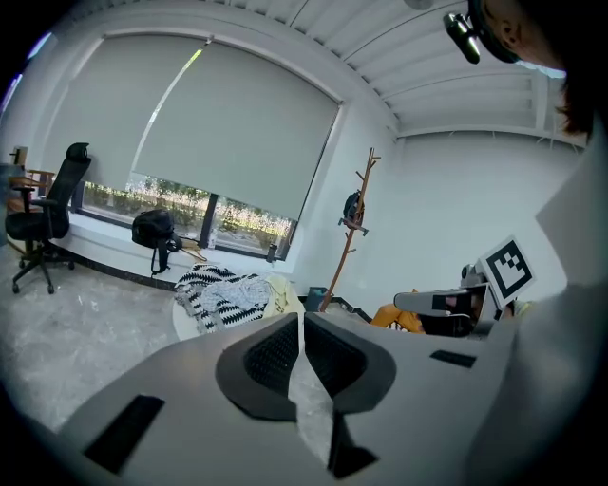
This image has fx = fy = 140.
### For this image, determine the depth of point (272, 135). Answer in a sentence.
I'd say 4.0 ft.

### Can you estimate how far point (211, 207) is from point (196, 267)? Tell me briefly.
Close to 2.1 ft.

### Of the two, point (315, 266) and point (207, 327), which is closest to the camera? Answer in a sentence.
The closer one is point (207, 327).

